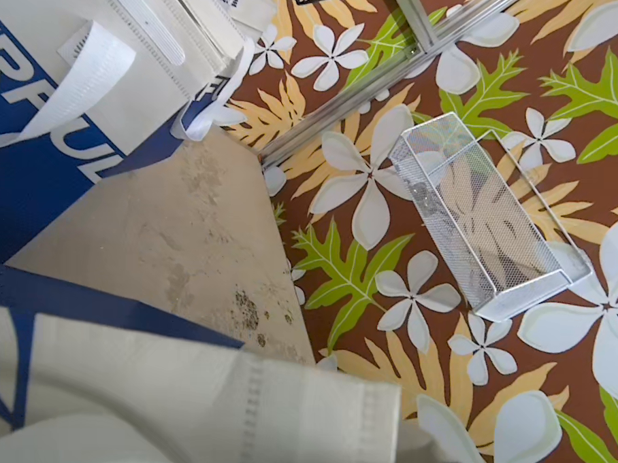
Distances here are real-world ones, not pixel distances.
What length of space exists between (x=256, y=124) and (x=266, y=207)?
17.0 cm

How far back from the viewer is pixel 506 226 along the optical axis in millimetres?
717

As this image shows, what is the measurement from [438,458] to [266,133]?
0.892 meters

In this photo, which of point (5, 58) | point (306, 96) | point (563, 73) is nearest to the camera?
point (5, 58)

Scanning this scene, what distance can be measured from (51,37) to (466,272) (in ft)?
1.721

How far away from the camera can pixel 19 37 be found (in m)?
0.243

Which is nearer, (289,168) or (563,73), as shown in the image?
(563,73)

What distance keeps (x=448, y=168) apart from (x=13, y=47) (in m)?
0.676

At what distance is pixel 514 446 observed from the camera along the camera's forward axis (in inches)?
25.43

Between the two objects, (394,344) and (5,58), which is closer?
(5,58)

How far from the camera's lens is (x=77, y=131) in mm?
268

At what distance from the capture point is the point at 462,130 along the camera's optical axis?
2.460ft

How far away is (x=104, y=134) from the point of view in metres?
0.270

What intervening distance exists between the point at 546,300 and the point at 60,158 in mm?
639

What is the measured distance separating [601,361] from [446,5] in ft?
1.896

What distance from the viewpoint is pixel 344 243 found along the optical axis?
87.1 cm

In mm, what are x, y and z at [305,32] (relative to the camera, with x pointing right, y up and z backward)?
(-7, 313, -760)

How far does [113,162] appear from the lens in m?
0.279

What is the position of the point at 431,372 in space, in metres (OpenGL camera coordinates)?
(0.190, -0.205, -0.730)

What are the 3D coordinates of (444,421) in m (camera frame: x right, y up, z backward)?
(0.202, -0.267, -0.703)

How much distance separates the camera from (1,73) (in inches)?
9.85

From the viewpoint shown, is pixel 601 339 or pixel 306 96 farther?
pixel 306 96

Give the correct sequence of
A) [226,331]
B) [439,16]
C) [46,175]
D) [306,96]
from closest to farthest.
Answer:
[46,175] → [226,331] → [439,16] → [306,96]
